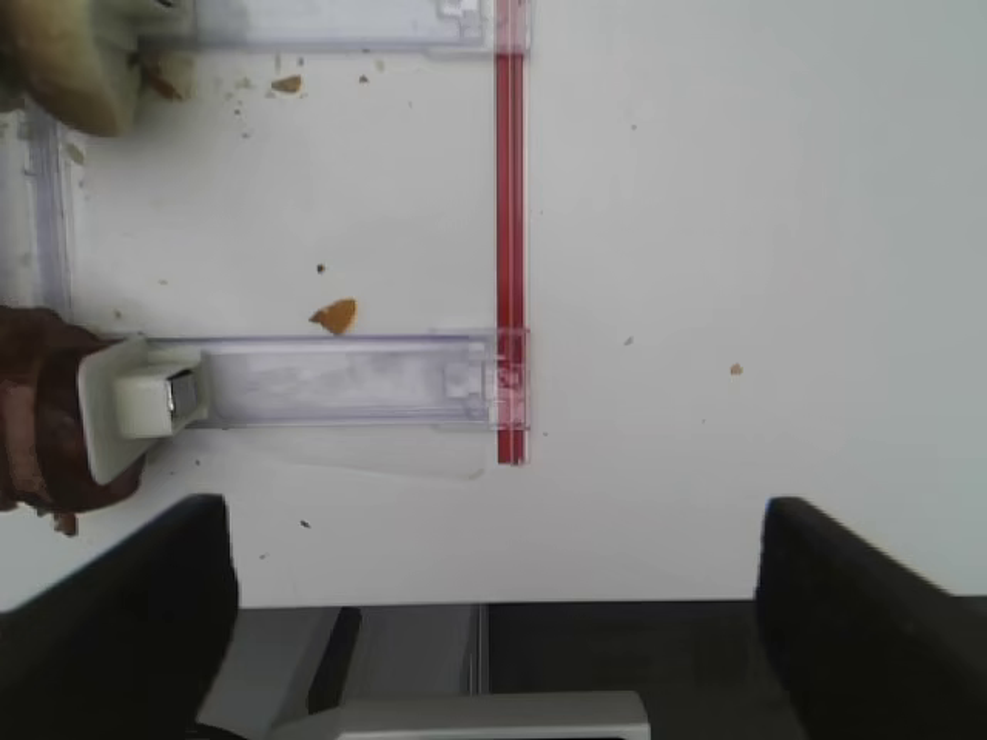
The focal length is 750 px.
For alignment with the patties at (x=39, y=407), the direction of travel is left.
The camera sees the patties at (x=39, y=407) at a depth of 22.0 cm.
